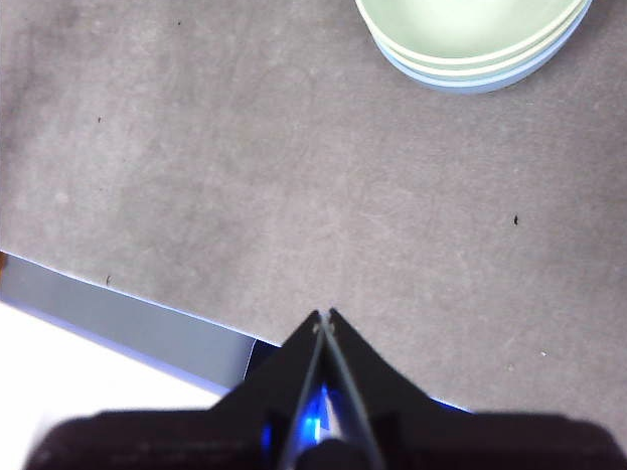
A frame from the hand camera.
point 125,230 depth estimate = 42.2 centimetres.
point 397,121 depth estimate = 33.8 centimetres.
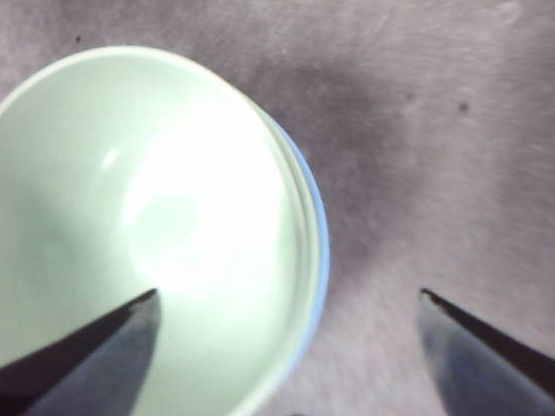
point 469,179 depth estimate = 20.2 centimetres.
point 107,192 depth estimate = 21.6 centimetres.
